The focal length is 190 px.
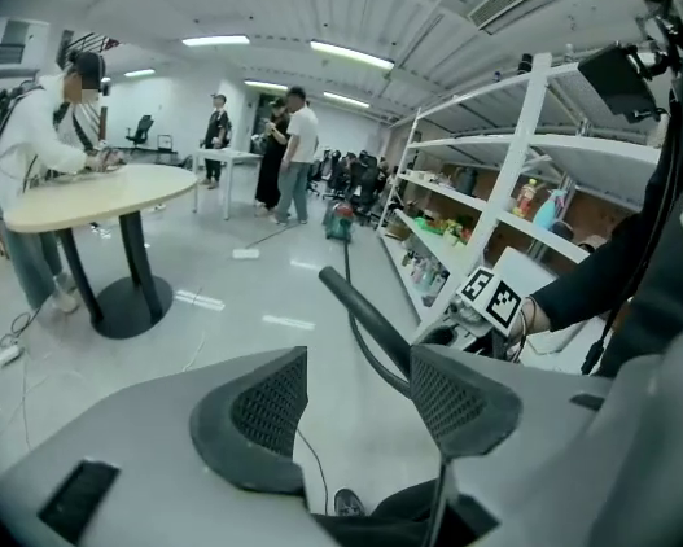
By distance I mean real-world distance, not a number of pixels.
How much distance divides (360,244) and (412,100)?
13.854ft

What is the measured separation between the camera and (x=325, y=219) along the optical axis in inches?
106.64

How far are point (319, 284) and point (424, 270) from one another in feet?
3.030

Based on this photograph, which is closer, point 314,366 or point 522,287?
point 522,287

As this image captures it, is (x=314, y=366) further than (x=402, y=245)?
No

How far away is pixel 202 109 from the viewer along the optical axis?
136.04 inches

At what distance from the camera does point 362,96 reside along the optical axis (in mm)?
4071

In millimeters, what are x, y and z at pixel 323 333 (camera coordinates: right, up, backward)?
(-122, -400, -1288)

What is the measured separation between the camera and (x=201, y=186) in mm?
3095

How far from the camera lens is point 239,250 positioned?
1718 millimetres

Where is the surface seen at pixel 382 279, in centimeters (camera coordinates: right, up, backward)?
(44.3, -6.7, -207.3)

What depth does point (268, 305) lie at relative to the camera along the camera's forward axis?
1.364 m

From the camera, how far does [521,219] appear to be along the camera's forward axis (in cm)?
70.0

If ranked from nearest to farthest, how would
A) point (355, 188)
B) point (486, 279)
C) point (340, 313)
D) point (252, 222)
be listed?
point (486, 279) < point (340, 313) < point (252, 222) < point (355, 188)

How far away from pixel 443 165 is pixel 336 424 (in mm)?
3261

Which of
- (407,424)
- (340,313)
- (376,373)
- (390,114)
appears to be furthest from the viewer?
(390,114)

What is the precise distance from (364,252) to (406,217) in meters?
0.710

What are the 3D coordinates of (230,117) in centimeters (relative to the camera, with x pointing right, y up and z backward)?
(-330.8, 432.6, -422.9)

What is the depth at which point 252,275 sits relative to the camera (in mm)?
1565

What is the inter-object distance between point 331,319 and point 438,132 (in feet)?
12.076

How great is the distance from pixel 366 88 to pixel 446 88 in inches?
92.97

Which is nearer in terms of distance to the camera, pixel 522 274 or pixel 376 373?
pixel 522 274

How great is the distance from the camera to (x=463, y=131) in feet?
6.333
